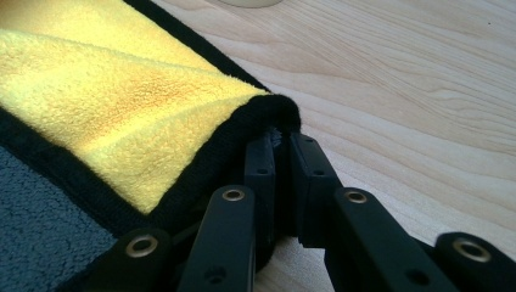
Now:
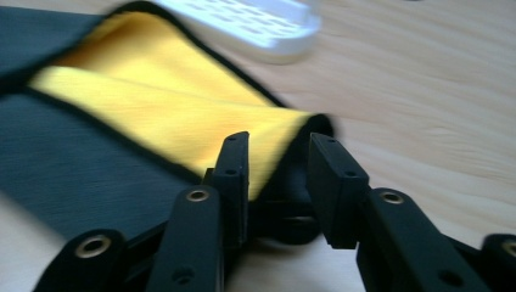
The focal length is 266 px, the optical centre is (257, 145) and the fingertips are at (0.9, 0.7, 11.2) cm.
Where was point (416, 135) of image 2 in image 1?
[418, 99]
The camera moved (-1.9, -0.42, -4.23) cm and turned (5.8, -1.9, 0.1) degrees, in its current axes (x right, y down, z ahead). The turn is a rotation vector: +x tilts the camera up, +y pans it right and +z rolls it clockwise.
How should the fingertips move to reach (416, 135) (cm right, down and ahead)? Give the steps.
Same point in image 1: (418, 99)
Lens distortion: small
Corrected for the turn = (418, 99) rotated by (-5.8, 1.9, -0.1) degrees = (428, 125)
Parallax in x = 428 - 416 = 12 px
Pixels from centre = 428 - 257 = 171 px
Depth = (focal length × move right - pixels from centre × move ahead) / parallax = (266 × (-1.9) - 171 × (-4.23)) / 12 = (-505.4 - (-723.33)) / 12 = 217.93 / 12 = 18.2 cm
Right of the camera = (x - centre x) × depth / focal length = (416 - 257) × 18.2 / 266 = 10.9 cm
Down from the camera = (y - centre y) × depth / focal length = (135 - 145) × 18.2 / 266 = -0.7 cm
Offset = (right, down, depth) - fingertips = (10.9, -0.7, 18.2) - (0.9, 0.7, 11.2) = (10.0, -1.4, 7.0) cm
Is that point where the fingertips would close? no
